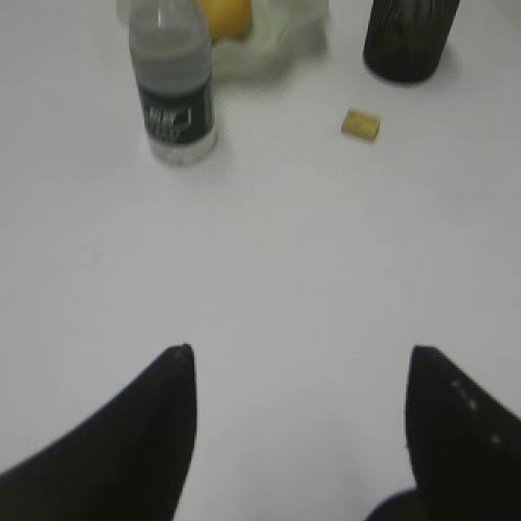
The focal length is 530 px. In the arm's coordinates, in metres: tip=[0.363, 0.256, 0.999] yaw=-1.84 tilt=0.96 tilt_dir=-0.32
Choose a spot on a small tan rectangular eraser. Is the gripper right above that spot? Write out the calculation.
Small tan rectangular eraser: at (359, 124)
Going straight down, the gripper lands: below the picture
Offset right in the picture ≈ 0.074 m
Offset up in the picture ≈ 0.320 m
Picture right, in the arm's axes = (cos(yaw), sin(yaw)) = (cos(-1.84), sin(-1.84)) = (-0.266, -0.964)
Picture up, in the arm's axes = (-sin(yaw), cos(yaw)) = (0.964, -0.266)
Move = offset right × picture right + offset up × picture up = 0.074 × (-0.266, -0.964) + 0.320 × (0.964, -0.266) = (0.289, -0.156) m
New position = tip + move = (0.363, 0.256) + (0.289, -0.156) = (0.652, 0.100) m
Length of the move = √(0.289² + (-0.156)²) = 0.328 m
Lined up (within 0.02 m)? 0.328 ≥ 0.02, so no
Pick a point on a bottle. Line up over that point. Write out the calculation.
Bottle: at (169, 29)
Going straight down, the gripper lands: below the picture
Offset right in the picture ≈ -0.079 m
Offset up in the picture ≈ 0.290 m
Picture right, in the arm's axes = (cos(yaw), sin(yaw)) = (cos(-1.84), sin(-1.84)) = (-0.266, -0.964)
Picture up, in the arm's axes = (-sin(yaw), cos(yaw)) = (0.964, -0.266)
Move = offset right × picture right + offset up × picture up = -0.079 × (-0.266, -0.964) + 0.290 × (0.964, -0.266) = (0.301, -0.001) m
New position = tip + move = (0.363, 0.256) + (0.301, -0.001) = (0.664, 0.255) m
Length of the move = √(0.301² + (-0.001)²) = 0.301 m
Already lined up (within 0.02 m)? 0.301 ≥ 0.02, so no
